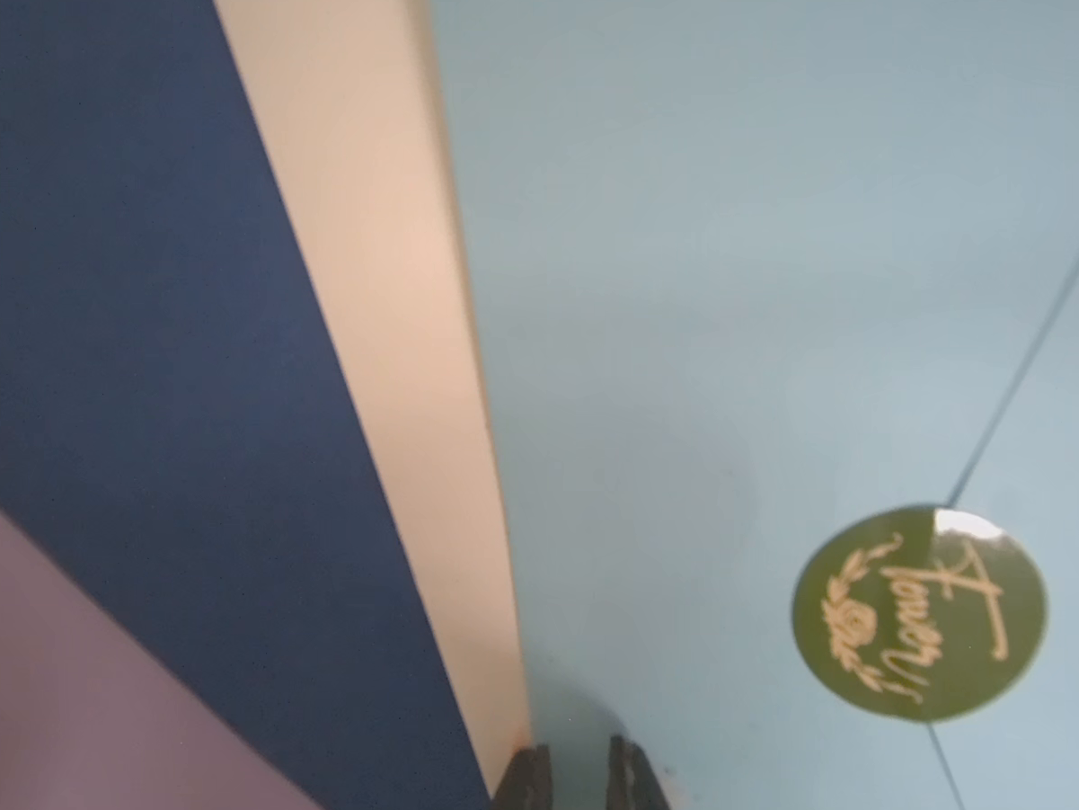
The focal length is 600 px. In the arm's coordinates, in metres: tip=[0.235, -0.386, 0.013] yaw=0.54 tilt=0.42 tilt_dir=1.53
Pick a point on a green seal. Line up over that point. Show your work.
Green seal: at (917, 614)
Where the gripper would land: (580, 755)
Offset right in the image ≈ 0.050 m
Offset up in the image ≈ 0.023 m
Image right, in the arm's axes = (cos(yaw), sin(yaw)) = (cos(0.54), sin(0.54)) = (0.858, 0.514)
Image up, in the arm's axes = (-sin(yaw), cos(yaw)) = (-0.514, 0.858)
Move = offset right · image right + offset up · image up = 0.050 · (0.858, 0.514) + 0.023 · (-0.514, 0.858) = (0.031, 0.045) m
Target = tip + move = (0.235, -0.386) + (0.031, 0.045) = (0.266, -0.341) m
Length of the move = √(0.031² + 0.045²) = 0.055 m
Lined up already (within 0.02 m)? 0.055 ≥ 0.02, so no
